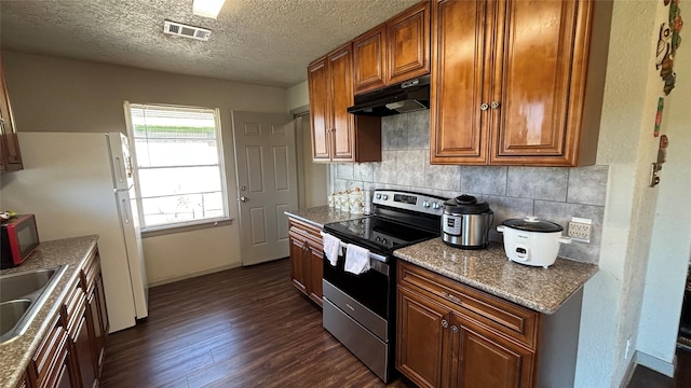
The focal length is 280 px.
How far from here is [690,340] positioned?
2.09 meters

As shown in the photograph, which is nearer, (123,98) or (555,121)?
(555,121)

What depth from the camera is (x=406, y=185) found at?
8.19 ft

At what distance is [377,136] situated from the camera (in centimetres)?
266

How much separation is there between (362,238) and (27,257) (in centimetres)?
219

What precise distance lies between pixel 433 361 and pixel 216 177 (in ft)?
10.8

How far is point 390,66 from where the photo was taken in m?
2.06

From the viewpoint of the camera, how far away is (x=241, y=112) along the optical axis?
3609mm

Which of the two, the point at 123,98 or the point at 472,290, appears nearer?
the point at 472,290

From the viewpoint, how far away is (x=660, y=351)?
1890mm

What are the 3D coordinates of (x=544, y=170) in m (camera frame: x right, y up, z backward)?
(1.13, 0.13, -1.60)

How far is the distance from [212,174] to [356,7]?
108 inches

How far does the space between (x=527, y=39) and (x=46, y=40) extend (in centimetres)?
346

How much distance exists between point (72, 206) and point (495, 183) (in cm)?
315

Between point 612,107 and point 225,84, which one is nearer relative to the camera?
point 612,107

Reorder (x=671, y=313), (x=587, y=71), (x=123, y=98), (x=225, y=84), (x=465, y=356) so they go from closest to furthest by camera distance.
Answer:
(x=587, y=71) < (x=465, y=356) < (x=671, y=313) < (x=123, y=98) < (x=225, y=84)

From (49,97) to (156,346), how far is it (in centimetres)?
255

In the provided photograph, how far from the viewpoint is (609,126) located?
1.36 meters

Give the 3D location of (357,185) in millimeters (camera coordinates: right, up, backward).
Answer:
(135, 88, -3072)

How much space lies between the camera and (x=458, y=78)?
1617 millimetres

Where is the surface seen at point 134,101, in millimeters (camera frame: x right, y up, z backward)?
(-2312, 1011, -3092)

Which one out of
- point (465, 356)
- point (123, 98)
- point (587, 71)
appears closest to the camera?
point (587, 71)

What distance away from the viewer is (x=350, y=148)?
2584 millimetres
